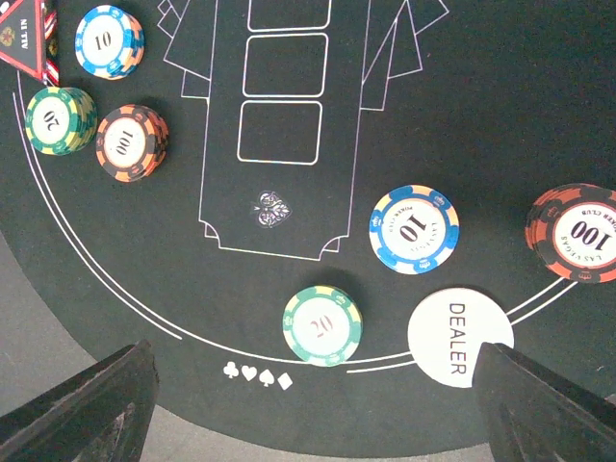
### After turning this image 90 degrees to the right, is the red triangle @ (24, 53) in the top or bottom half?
Top.

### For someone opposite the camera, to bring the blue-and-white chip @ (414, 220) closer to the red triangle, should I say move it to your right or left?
Right.

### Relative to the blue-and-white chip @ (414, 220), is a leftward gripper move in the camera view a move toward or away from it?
Away from.

